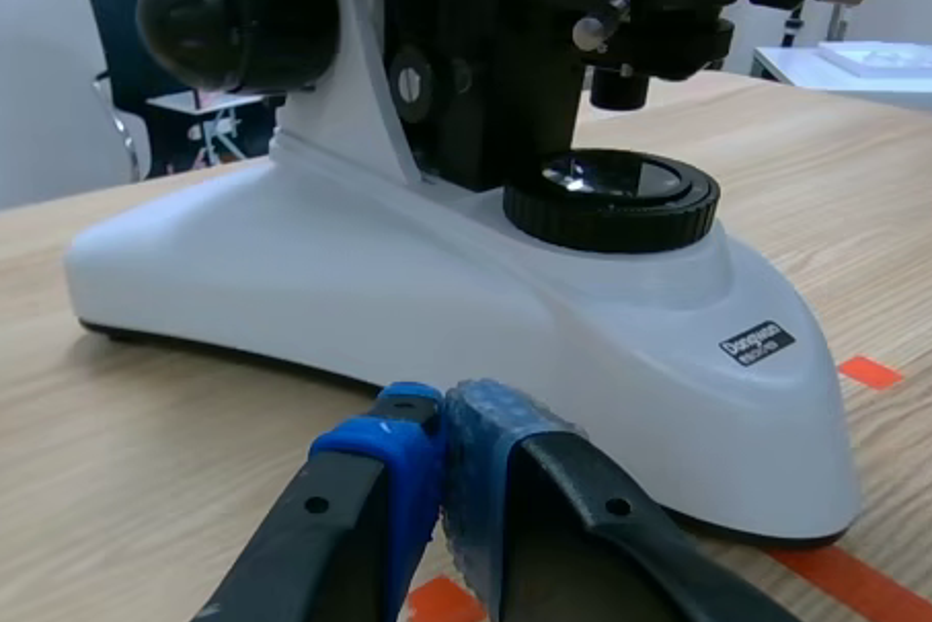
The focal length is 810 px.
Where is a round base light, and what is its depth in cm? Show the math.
Position in the image: (614, 198)
Edges: (503, 194), (714, 208)
Size in pixels = sqrt((714 - 503)^2 + (208 - 194)^2) = 211 px
Physical size: about 6.2 cm
Distance from the camera = focal length * physical size / size in pixels = 810 * 6.2 / 211 = 23.8 cm
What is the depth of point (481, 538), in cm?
11.6
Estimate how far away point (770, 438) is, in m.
0.215
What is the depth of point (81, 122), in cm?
133.0
